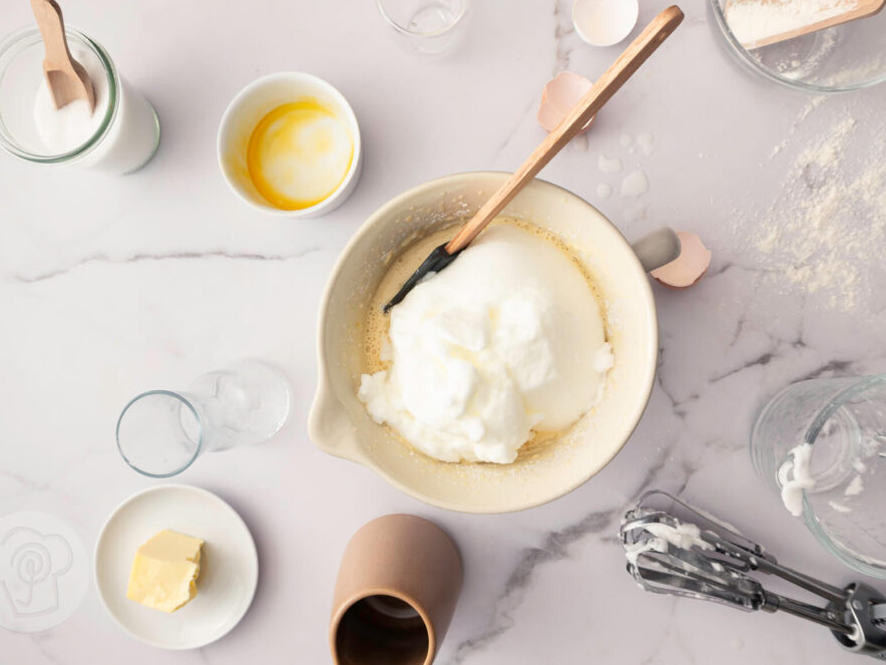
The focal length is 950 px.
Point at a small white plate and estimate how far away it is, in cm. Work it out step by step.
Position in the image: (214, 565)
Edge pixels: (128, 499), (229, 630)
Size in pixels = √((229 − 128)² + (630 − 499)²) = 165 px
Actual size ≈ 11.4 cm
Depth = focal length × actual size ÷ size in pixels = 950 × 11.4 ÷ 165 = 65.6 cm
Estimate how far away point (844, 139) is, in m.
0.630
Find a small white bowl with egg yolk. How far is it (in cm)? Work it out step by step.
Position in the image: (290, 145)
Edge pixels: (243, 88), (339, 206)
Size in pixels = √((339 − 243)² + (206 − 88)²) = 152 px
Actual size ≈ 10.3 cm
Depth = focal length × actual size ÷ size in pixels = 950 × 10.3 ÷ 152 = 64.4 cm
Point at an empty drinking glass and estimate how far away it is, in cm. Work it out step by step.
Position in the image: (201, 417)
Edge pixels: (117, 448), (288, 387)
Size in pixels = √((288 − 117)² + (448 − 387)²) = 182 px
Actual size ≈ 12.4 cm
Depth = focal length × actual size ÷ size in pixels = 950 × 12.4 ÷ 182 = 64.7 cm
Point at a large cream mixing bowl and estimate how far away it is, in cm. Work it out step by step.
Position in the image: (537, 455)
Edge pixels: (310, 418), (676, 252)
Size in pixels = √((676 − 310)² + (418 − 252)²) = 402 px
Actual size ≈ 23.5 cm
Depth = focal length × actual size ÷ size in pixels = 950 × 23.5 ÷ 402 = 55.5 cm
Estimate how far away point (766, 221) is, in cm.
63.1
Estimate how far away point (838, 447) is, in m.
0.615
